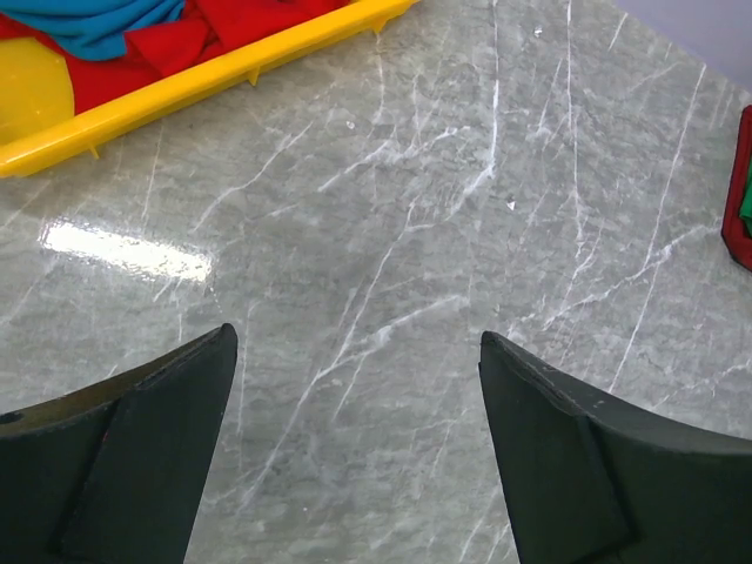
Query: If you stood beside the camera facing the same way as the lens, which side is the yellow tray at pixel (42,134) on, left or right?
(A) left
(B) right
Result: (A) left
Query: Would the cloth at pixel (87,28) be on the left or right hand side of a person facing the camera head-on?
(A) right
(B) left
Result: (A) right
